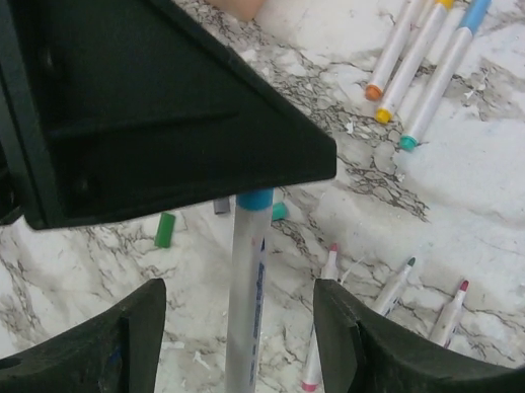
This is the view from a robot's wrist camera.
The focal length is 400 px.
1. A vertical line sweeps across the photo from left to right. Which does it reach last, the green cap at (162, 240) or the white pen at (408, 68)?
The white pen
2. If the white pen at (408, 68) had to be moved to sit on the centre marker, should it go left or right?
Left
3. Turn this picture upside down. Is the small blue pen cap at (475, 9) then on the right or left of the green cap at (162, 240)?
Left
